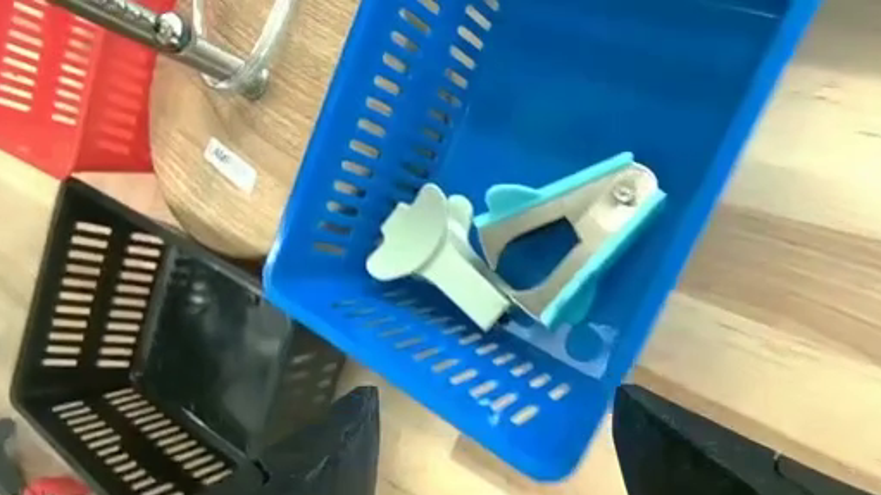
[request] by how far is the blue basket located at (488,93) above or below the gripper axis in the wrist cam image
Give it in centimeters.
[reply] up 5.9 cm
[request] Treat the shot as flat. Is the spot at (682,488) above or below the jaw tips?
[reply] below
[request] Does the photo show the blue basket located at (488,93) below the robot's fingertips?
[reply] no
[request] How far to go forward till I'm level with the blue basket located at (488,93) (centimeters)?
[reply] 11.5 cm
